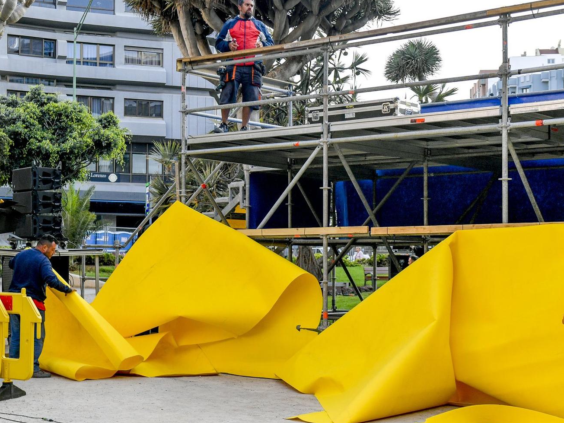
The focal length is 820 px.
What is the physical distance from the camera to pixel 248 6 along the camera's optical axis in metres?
11.9

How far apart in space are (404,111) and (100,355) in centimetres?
470

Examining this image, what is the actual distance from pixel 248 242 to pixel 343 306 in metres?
10.8

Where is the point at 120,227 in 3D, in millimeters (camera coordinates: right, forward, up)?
(-10499, 53430, -1069)

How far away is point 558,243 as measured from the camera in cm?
716

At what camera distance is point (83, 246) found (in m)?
26.4

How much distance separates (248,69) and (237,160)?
144 centimetres

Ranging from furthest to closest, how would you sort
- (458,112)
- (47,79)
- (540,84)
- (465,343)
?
1. (540,84)
2. (47,79)
3. (458,112)
4. (465,343)

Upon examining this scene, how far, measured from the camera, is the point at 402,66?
117 ft

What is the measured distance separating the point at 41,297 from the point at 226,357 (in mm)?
2296

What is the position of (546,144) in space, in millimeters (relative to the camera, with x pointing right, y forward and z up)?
(3417, 10740, 859)

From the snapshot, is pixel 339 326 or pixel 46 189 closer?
pixel 339 326

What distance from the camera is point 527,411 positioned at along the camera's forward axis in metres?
6.96

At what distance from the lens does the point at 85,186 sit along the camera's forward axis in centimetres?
5339

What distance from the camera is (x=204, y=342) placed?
9.98 metres

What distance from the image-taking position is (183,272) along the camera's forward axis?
9818 millimetres

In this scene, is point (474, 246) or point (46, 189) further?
point (46, 189)

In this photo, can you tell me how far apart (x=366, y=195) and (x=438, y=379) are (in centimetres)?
702

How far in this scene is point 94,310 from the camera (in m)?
9.36

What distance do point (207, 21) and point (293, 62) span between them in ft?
9.05

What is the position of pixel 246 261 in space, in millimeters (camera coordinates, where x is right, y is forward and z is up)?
(-413, 9572, -583)

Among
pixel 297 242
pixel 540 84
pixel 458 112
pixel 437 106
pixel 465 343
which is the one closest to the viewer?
pixel 465 343
